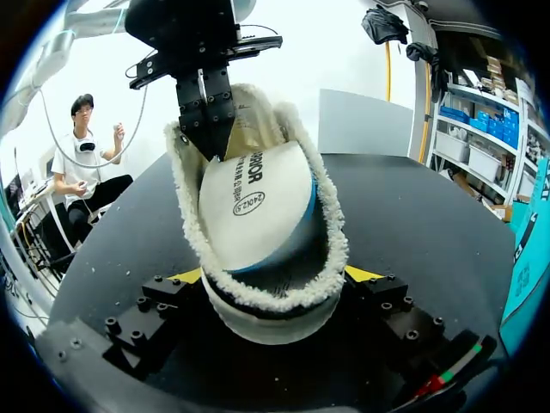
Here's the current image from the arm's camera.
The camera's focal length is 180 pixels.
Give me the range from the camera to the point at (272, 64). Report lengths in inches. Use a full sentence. The point at (272, 64) has a depth from the camera of 44.4 inches.
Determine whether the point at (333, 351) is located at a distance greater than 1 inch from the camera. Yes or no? Yes
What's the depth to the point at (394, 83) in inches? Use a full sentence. Looking through the camera, the point at (394, 83) is about 51.1 inches away.
